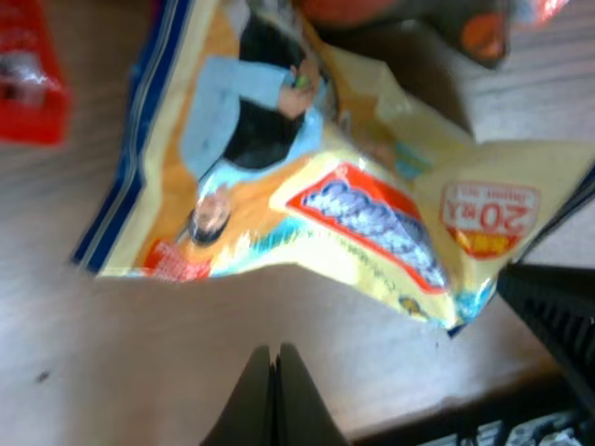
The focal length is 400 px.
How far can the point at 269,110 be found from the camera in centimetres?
12.2

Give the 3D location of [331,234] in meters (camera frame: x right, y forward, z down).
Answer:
(0.013, 0.162, 0.005)

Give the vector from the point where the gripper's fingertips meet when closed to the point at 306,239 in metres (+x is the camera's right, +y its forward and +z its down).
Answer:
(0.009, 0.074, -0.027)

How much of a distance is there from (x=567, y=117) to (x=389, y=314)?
0.158 metres

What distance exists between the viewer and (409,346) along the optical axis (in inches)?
12.29

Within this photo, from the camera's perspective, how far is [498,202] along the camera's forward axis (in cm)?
18.0

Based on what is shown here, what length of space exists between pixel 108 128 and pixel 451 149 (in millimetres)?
155

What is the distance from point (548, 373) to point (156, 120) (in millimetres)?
434

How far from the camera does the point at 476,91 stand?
0.202 meters

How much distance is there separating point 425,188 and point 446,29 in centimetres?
6.6

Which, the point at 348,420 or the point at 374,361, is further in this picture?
the point at 348,420

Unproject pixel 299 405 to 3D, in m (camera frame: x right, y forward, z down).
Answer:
(0.000, 0.065, 0.030)

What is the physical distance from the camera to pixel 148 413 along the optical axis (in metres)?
0.276

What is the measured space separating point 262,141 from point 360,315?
0.182 meters

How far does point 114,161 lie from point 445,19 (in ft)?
0.481

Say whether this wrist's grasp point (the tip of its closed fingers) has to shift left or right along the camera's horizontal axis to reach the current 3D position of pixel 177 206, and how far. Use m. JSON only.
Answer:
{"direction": "left", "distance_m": 0.038}

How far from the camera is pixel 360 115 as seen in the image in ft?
0.568

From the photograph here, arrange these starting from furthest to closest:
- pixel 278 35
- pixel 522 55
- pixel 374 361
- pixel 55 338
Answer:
1. pixel 374 361
2. pixel 55 338
3. pixel 522 55
4. pixel 278 35

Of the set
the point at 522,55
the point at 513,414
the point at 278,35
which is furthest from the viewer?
the point at 513,414

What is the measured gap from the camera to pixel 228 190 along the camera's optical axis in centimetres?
13.7

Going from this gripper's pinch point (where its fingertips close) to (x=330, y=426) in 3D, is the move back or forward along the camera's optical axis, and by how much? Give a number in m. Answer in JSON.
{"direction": "back", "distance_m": 0.035}

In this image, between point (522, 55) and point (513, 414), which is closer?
point (522, 55)

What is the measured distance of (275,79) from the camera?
0.118 meters

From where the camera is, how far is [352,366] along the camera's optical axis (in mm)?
308

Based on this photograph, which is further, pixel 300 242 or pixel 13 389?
pixel 13 389

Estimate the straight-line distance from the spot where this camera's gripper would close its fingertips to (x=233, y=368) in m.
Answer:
0.193

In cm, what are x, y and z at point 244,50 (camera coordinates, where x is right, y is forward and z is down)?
(-1.5, 11.6, -5.0)
